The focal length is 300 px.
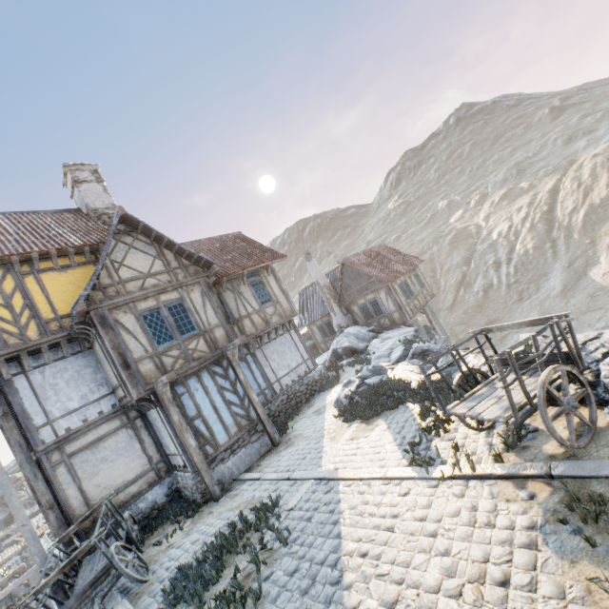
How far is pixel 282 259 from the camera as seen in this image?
53.3 feet

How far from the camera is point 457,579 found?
3.68 meters

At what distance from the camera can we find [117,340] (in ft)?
31.3

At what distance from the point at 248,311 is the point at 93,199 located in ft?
28.4

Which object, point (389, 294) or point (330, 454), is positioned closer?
point (330, 454)

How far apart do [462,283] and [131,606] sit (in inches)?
1895

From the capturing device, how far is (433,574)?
12.7 ft

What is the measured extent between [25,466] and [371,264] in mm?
20453

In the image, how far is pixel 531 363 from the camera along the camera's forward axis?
5.73 meters

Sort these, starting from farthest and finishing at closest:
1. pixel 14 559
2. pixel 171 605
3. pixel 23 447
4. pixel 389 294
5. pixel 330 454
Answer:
pixel 14 559 > pixel 389 294 > pixel 23 447 > pixel 330 454 > pixel 171 605

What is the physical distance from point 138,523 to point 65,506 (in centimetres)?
217

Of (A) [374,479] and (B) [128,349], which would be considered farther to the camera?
(B) [128,349]

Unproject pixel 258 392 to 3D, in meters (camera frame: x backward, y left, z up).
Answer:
(-13.68, 2.07, -3.95)

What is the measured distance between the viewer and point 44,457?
30.0ft

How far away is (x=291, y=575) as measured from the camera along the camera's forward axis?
5.07 metres

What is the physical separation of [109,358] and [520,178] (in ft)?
234

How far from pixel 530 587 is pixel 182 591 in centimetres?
597

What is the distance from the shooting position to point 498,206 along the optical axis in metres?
54.8

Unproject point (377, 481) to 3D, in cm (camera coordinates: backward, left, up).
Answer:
(-622, -149, -363)

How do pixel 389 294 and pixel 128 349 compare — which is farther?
pixel 389 294

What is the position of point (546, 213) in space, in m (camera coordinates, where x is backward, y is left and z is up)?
(-42.22, -33.58, 12.60)

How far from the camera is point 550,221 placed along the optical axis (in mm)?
40719

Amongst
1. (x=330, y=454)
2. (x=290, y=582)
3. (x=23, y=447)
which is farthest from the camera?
(x=23, y=447)
